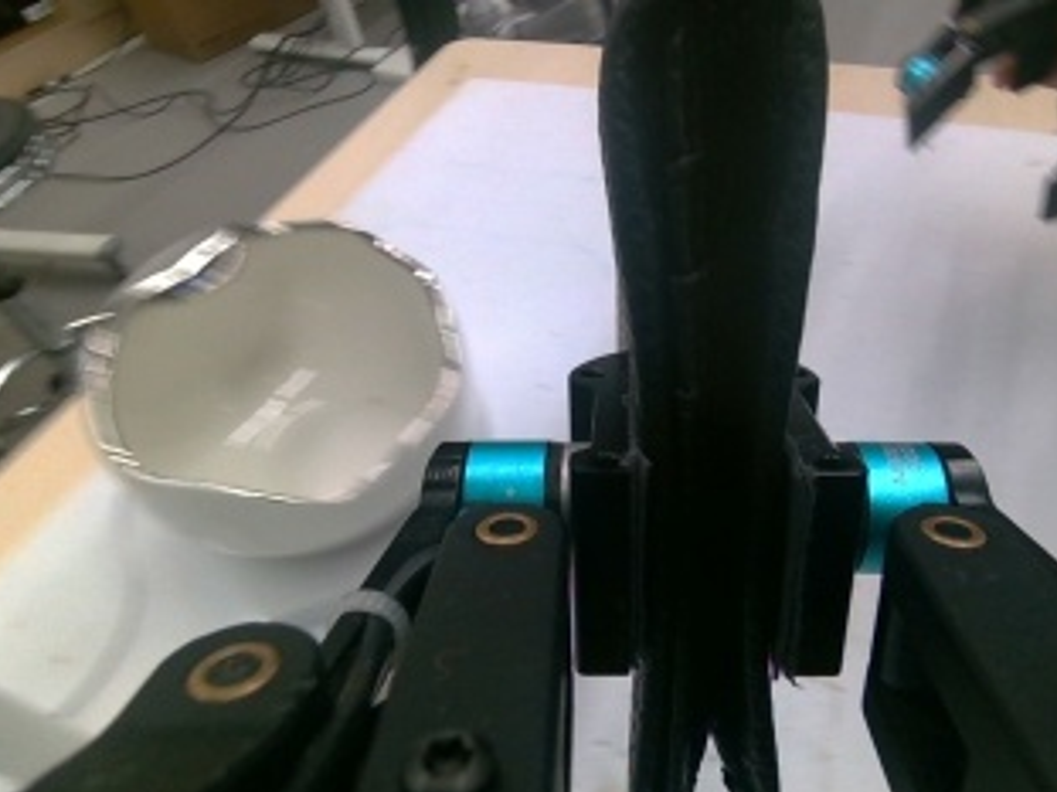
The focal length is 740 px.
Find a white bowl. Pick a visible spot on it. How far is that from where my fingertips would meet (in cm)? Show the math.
Where the fingertips would meet: at (685, 457), depth ~ 11.4 cm
White bowl: at (273, 348), depth ~ 32.8 cm
Forward = object depth - fingertip depth = 32.8 - 11.4 = 21.4 cm
Right of the fingertips ~ -16.5 cm
Down from the fingertips ~ -3.4 cm
Straight-line distance = sqrt(forward**2 + right**2 + down**2) = sqrt(21.4**2 + (-16.5)**2 + (-3.4)**2) = 27.2 cm
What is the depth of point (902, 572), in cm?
7.3
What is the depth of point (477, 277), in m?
0.442
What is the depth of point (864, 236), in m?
0.446
